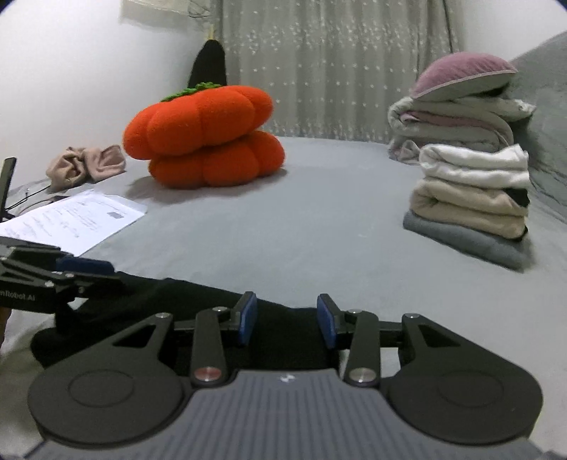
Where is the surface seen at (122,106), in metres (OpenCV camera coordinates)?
(-1.280, -0.999, 1.569)

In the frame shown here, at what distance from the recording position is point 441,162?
31.1 cm

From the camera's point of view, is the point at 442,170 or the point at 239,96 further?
the point at 239,96

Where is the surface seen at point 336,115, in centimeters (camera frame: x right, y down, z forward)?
(42.8, -104.6, 212.0)

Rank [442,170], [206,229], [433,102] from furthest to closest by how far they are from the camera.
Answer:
[433,102], [206,229], [442,170]

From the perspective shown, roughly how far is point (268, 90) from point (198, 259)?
2381 millimetres

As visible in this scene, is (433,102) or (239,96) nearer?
(239,96)

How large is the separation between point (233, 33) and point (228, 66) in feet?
1.249

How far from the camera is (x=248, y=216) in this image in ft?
1.357

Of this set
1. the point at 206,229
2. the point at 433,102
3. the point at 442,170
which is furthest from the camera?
the point at 433,102

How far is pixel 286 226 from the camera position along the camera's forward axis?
377 mm

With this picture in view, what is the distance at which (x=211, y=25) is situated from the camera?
2.025 m

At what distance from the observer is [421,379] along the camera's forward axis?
2.01 inches

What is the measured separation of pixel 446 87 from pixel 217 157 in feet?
2.382

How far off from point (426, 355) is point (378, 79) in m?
2.359

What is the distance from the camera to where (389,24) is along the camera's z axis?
5.143 ft

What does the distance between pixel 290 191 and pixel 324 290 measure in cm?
31.3

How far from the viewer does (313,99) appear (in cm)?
211.1

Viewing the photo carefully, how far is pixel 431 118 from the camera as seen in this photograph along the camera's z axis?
749mm

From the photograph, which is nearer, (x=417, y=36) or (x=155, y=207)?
(x=155, y=207)

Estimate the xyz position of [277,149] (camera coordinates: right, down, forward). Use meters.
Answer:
(-0.024, -0.212, 0.625)

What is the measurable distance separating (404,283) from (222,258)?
203 mm

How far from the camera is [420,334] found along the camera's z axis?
71mm
